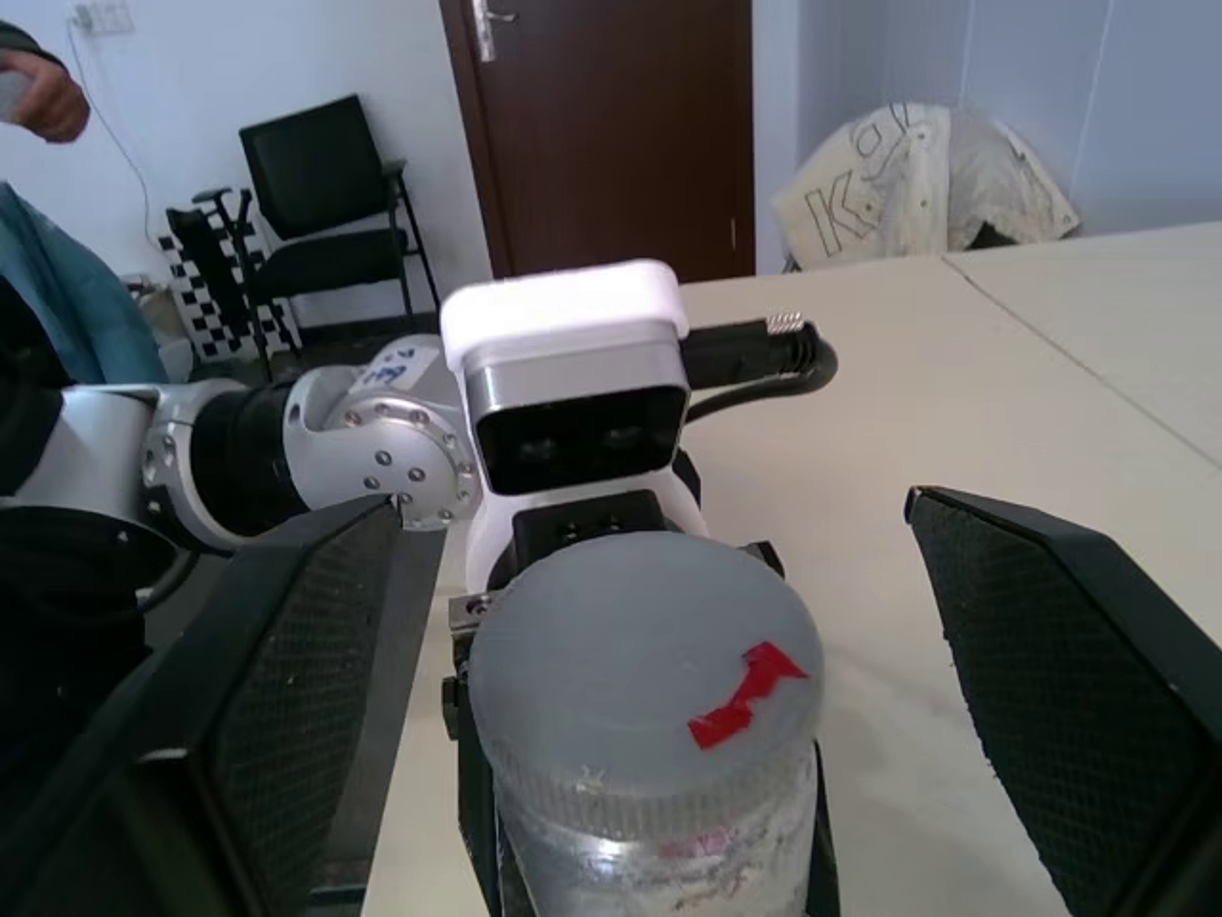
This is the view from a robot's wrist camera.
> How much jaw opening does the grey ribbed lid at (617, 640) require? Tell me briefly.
Close to 4.0 cm.
